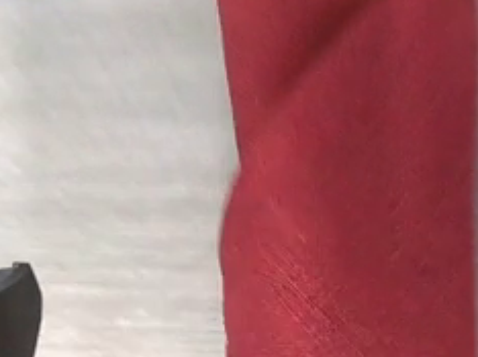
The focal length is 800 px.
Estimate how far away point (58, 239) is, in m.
0.274
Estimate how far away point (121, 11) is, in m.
0.258
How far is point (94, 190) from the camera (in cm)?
26.8
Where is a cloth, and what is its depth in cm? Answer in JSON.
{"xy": [348, 9], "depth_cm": 20.4}
